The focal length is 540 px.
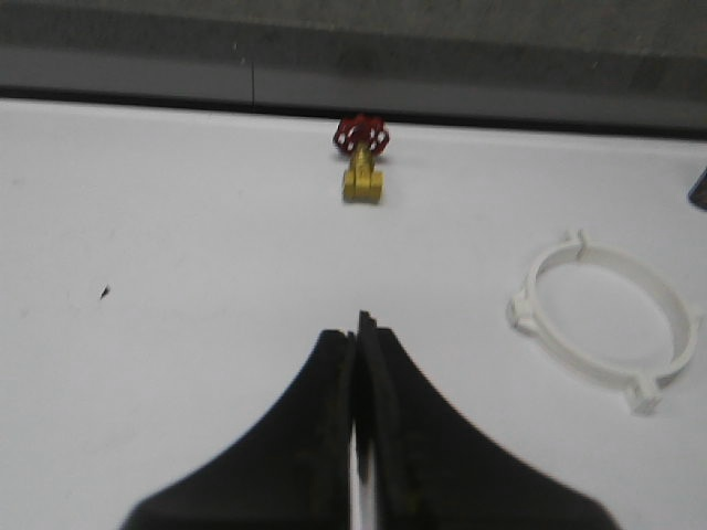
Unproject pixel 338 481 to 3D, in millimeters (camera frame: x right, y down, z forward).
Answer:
(-2, 29, 66)

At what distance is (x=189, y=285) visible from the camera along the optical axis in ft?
1.307

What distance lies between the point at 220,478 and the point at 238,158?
1.511 ft

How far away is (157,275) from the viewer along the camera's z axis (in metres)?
0.402

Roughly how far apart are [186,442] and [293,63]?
34.9 centimetres

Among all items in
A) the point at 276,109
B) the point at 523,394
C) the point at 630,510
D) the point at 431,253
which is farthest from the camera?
the point at 276,109

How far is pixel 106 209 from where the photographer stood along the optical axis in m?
0.443

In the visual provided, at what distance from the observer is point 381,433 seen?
0.081 m

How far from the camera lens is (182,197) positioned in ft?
1.515

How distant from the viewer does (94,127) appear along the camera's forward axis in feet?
1.685

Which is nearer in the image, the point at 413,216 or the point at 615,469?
the point at 615,469

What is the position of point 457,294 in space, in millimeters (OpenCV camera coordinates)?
(80, 41, 417)

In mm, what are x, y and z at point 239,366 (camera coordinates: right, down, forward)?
(-76, 83, 357)

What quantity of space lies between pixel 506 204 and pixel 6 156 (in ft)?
1.456

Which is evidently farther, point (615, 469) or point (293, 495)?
point (615, 469)

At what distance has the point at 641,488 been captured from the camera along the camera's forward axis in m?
0.324

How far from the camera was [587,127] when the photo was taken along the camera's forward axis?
57.9 centimetres

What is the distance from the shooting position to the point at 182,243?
1.396 feet

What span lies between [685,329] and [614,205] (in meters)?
0.143

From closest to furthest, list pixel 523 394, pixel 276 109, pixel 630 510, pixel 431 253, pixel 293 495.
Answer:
pixel 293 495 < pixel 630 510 < pixel 523 394 < pixel 431 253 < pixel 276 109

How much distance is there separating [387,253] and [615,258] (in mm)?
187

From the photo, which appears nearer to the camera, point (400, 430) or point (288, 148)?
point (400, 430)

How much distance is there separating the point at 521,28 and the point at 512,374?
323 mm
